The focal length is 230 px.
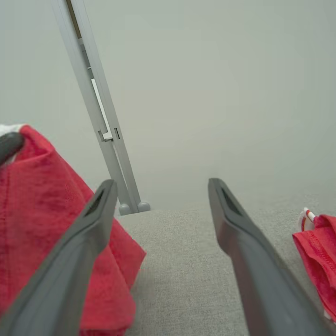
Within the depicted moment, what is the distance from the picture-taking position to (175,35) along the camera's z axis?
0.608m

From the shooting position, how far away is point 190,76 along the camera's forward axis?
64.6 centimetres

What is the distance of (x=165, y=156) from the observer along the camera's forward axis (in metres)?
0.731

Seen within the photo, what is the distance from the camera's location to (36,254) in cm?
12.9

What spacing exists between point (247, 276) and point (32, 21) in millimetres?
780

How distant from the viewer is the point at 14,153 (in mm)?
122

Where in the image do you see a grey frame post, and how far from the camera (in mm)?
(98,107), 679 mm

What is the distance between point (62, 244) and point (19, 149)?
83mm

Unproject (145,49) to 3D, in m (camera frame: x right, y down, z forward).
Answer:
(-0.062, -0.322, 0.618)

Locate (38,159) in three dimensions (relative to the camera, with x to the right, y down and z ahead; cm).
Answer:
(-7.2, -0.5, 12.4)

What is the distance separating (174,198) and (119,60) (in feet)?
1.519

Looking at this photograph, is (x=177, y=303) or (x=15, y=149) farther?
(x=177, y=303)

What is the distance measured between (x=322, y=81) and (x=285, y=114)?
0.128 m

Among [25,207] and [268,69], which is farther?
[268,69]

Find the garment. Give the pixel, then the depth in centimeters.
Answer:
[43, 210], 12.7 centimeters

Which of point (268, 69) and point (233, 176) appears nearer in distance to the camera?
point (268, 69)

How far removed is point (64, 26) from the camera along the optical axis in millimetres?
594

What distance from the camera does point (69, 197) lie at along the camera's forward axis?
140 millimetres

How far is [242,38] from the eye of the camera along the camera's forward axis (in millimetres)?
617
